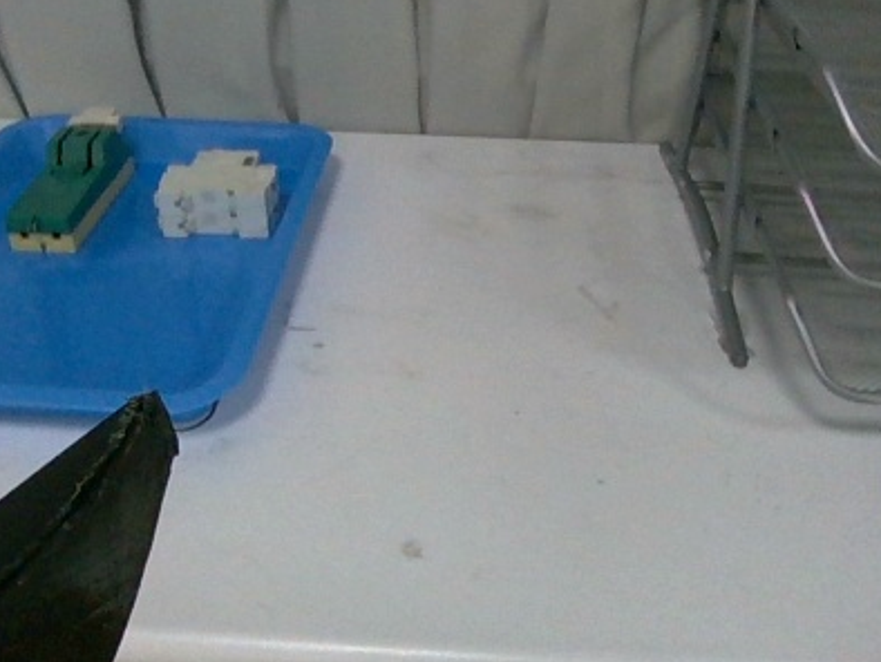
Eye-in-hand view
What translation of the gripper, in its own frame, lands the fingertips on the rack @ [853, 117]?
Right by 17.4 cm; down by 8.7 cm; forward by 28.2 cm.
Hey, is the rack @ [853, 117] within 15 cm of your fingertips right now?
No.
